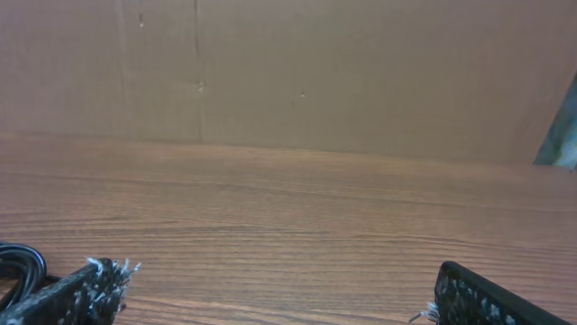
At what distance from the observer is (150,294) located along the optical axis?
0.305 m

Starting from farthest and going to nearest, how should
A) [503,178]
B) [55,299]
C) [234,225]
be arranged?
[503,178]
[234,225]
[55,299]

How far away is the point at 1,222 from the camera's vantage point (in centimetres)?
38.4

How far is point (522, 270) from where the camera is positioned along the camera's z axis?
36.3 cm

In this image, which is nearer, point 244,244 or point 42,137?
point 244,244

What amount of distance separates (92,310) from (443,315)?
9.6 centimetres

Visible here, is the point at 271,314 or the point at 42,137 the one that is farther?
the point at 42,137

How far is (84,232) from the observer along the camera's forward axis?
1.236 feet

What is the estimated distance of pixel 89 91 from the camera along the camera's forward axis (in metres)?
0.599

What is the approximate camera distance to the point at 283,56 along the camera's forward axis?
565 mm

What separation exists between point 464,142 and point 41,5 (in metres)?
0.815

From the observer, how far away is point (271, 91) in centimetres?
59.3

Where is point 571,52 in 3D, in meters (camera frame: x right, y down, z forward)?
(0.488, -0.190, 0.552)

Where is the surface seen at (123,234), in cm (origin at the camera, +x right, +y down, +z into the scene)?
(-19.9, 8.7, 37.9)

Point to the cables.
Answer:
[7, 264]

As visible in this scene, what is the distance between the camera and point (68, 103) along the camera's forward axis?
1.999ft

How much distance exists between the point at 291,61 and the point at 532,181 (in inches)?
18.80

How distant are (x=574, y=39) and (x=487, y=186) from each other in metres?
0.291
